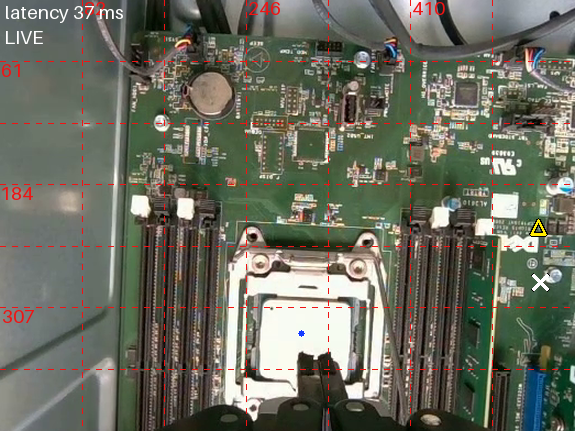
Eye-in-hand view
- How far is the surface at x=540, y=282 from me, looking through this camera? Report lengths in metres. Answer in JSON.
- {"result_m": 0.214}
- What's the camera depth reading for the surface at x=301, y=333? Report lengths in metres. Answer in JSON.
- {"result_m": 0.206}
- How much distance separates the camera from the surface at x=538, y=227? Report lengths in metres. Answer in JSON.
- {"result_m": 0.214}
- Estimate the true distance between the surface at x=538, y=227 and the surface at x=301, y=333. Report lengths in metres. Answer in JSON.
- {"result_m": 0.129}
